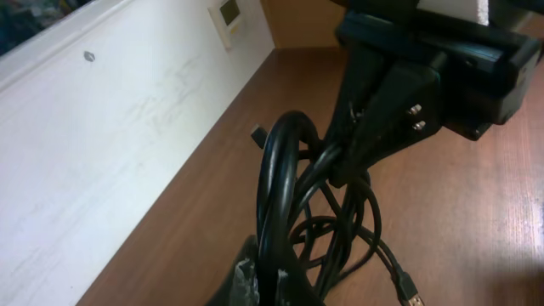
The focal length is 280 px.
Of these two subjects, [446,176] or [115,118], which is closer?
[446,176]

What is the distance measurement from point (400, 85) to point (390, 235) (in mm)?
387

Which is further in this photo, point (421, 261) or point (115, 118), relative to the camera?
point (115, 118)

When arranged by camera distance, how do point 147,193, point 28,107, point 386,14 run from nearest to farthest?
point 386,14
point 28,107
point 147,193

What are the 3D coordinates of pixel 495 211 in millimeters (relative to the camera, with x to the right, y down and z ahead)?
(356, 92, 435)

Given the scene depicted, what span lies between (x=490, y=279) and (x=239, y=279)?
0.469m

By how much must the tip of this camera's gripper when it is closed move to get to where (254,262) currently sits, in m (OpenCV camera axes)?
(-0.004, -0.005, -0.022)

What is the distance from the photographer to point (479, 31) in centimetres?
12.6

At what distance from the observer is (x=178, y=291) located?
50.6cm

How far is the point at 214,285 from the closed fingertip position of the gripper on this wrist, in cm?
46.0

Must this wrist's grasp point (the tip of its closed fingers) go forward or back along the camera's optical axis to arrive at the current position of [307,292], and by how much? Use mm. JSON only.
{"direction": "back", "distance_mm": 36}

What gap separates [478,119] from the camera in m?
0.151

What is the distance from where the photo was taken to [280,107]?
0.779m

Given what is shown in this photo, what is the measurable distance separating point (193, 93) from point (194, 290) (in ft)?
1.557

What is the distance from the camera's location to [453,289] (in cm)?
38.5

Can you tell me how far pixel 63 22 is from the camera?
1.658ft

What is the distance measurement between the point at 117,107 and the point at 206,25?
330 millimetres

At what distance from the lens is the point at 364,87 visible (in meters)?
0.155

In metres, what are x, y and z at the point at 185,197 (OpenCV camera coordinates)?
(-0.208, 0.105, 0.659)

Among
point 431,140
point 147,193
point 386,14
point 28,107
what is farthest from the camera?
point 147,193

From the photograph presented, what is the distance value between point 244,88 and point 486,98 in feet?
2.653

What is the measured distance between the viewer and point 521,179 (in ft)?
1.495

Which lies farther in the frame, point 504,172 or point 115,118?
point 115,118

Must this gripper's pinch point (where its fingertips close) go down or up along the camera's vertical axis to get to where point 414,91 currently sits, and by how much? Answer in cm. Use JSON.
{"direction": "up", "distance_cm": 6.4}

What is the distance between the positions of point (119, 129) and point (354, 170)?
1.834 ft

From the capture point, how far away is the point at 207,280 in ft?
1.655

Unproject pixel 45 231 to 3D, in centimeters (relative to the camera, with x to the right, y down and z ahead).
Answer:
(-40.8, 14.0, 49.1)
